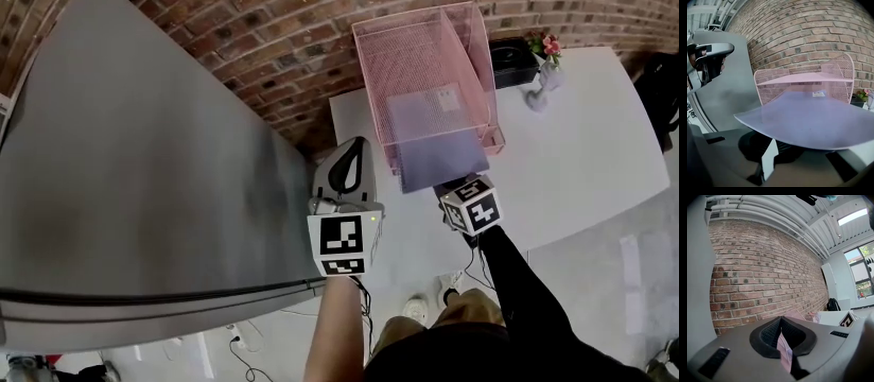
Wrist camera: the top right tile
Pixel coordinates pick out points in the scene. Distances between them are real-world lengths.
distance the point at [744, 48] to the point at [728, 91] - 42.5 cm
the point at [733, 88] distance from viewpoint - 32.9 cm
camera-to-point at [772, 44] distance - 36.6 cm
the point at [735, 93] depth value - 35.0 cm
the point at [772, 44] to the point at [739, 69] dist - 34.5 cm
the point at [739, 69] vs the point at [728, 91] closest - The point at [728, 91]
